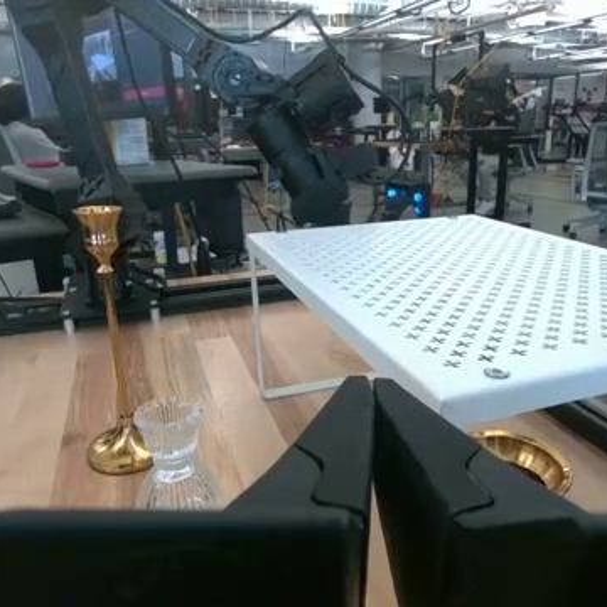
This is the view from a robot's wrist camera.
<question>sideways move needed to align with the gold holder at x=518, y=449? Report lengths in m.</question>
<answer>right: 0.137 m</answer>
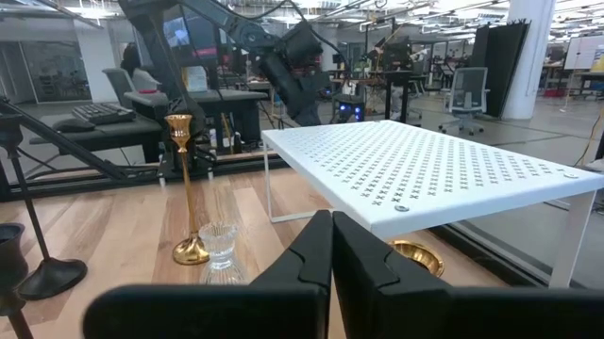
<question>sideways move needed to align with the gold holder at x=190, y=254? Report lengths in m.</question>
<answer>left: 0.163 m</answer>
